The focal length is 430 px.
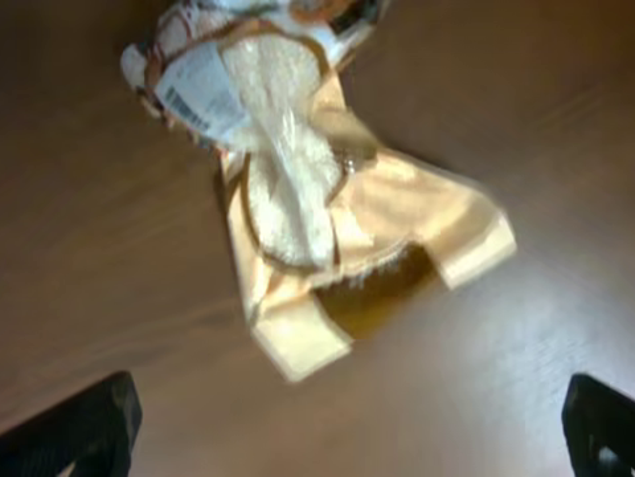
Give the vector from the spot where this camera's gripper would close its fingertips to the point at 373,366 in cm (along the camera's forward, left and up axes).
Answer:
(17.3, -2.8, -4.6)

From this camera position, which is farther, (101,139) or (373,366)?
(373,366)

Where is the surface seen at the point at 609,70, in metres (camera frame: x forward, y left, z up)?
(0.231, -0.167, 0.096)

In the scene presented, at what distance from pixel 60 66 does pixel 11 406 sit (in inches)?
8.02

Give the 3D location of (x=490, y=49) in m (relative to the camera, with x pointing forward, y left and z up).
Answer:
(0.231, -0.097, 0.105)

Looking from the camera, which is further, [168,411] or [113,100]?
[168,411]

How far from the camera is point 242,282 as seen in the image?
256 mm

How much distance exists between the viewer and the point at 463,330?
262 mm

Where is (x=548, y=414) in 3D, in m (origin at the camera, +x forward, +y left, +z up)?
(0.272, -0.153, -0.116)

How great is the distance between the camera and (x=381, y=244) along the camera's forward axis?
24.0cm

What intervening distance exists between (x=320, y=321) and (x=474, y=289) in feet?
0.314

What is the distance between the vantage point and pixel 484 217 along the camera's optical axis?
0.242 meters

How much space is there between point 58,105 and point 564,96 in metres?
0.282

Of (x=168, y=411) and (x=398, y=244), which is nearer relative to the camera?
(x=398, y=244)

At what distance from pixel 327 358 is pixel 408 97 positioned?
16.2 cm

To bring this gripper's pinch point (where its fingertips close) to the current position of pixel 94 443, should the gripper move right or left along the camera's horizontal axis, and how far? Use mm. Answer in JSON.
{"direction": "left", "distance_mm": 49}

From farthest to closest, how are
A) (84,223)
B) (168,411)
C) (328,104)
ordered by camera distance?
(168,411) → (84,223) → (328,104)

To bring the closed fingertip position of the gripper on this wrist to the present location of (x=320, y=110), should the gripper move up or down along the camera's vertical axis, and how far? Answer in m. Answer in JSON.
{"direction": "up", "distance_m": 0.103}

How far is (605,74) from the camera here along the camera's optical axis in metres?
0.232

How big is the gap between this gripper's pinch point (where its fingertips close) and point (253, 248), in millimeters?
156

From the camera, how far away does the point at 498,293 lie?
25.7cm

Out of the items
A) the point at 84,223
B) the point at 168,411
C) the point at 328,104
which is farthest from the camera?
the point at 168,411

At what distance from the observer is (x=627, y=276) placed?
0.253 m

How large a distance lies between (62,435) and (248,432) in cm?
22.2

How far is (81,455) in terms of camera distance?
0.080m

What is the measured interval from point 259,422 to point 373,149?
18.4 cm

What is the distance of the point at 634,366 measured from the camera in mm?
264
